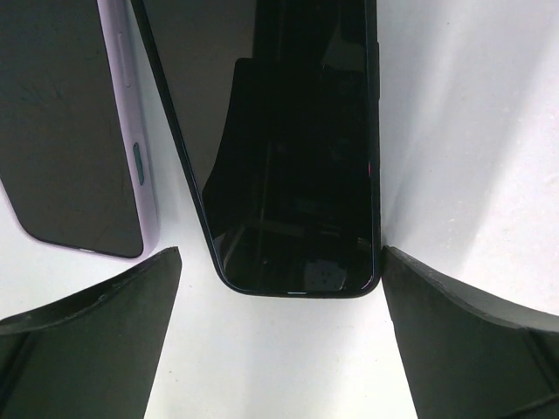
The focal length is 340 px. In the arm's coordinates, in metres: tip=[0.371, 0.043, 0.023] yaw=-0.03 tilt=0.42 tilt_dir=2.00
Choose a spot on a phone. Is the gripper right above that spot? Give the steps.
Phone: at (268, 83)
Where the gripper would land: (278, 252)
Offset right in the image ≈ -0.002 m
Offset up in the image ≈ 0.071 m
Image right, in the arm's axes = (cos(yaw), sin(yaw)) = (cos(-0.03), sin(-0.03)) = (1.000, -0.030)
Image up, in the arm's axes = (-sin(yaw), cos(yaw)) = (0.030, 1.000)
Move = offset right × image right + offset up × image up = -0.002 × (1.000, -0.030) + 0.071 × (0.030, 1.000) = (0.000, 0.071) m
Target = tip + move = (0.371, 0.043) + (0.000, 0.071) = (0.371, 0.114) m
Length of the move = √(0.000² + 0.071²) = 0.071 m
Lined up (within 0.02 m)? 0.071 ≥ 0.02, so no
